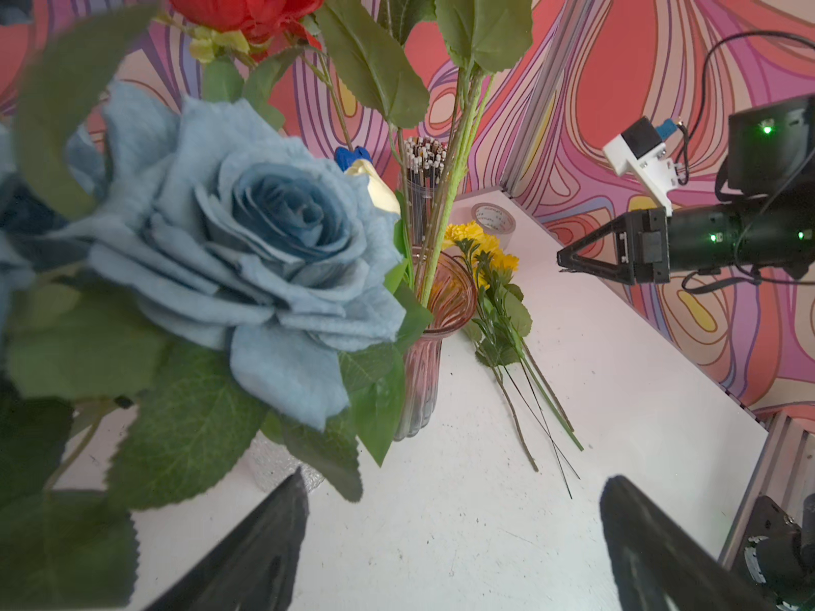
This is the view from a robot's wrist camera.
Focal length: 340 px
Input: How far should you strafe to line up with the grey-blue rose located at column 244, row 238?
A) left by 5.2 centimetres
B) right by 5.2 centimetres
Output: A)
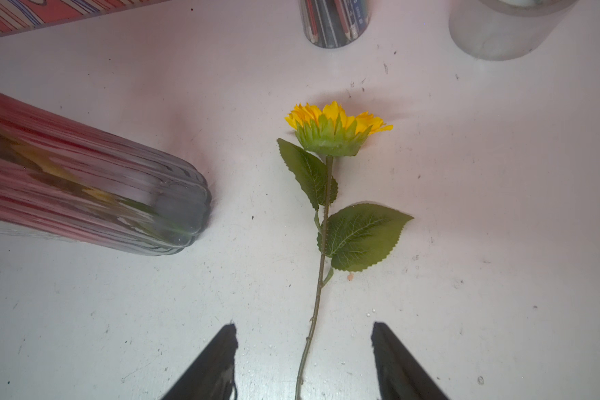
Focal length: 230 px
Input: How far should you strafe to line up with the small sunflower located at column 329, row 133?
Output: right by 1.9 centimetres
